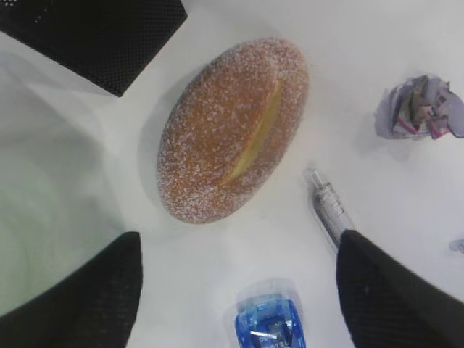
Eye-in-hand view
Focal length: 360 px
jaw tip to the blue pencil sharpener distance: 4.0 in
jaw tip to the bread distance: 2.6 in
